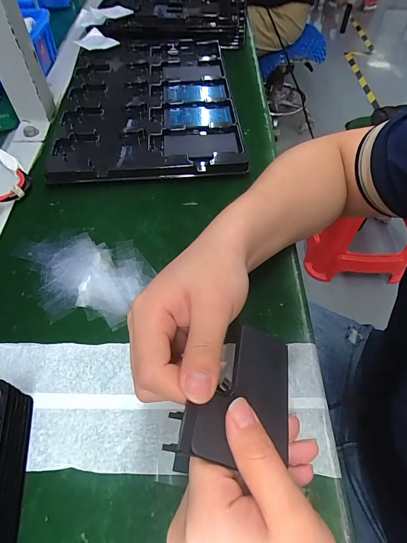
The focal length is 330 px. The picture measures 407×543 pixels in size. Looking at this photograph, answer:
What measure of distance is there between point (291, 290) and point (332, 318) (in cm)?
27.2

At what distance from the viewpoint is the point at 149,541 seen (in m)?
0.199

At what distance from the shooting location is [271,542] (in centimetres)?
12.4

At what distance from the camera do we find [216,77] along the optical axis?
18.60 inches

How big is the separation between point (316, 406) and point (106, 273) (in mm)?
210

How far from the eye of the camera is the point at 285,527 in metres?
0.128

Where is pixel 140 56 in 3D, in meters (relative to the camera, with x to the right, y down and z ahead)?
(-0.101, -0.345, 0.526)

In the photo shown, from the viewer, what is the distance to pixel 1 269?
0.311 meters

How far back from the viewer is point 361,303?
1.160 m

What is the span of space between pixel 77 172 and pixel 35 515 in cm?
30.3

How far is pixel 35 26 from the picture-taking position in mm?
472

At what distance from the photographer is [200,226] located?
0.347 meters

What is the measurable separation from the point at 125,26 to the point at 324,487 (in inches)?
25.73

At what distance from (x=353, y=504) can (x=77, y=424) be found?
344mm

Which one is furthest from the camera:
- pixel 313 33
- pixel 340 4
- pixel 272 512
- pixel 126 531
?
pixel 340 4

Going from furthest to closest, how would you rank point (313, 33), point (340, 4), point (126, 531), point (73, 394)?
point (340, 4)
point (313, 33)
point (73, 394)
point (126, 531)

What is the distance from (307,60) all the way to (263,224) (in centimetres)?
137.6

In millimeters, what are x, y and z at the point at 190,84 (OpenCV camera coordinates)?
(-19, -267, 469)

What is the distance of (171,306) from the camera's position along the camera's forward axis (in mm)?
174

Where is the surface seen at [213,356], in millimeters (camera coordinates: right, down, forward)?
(5, 42, 163)

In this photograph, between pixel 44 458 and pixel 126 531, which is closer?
pixel 126 531

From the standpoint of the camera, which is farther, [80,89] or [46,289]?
[80,89]

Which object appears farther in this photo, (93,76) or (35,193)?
(93,76)
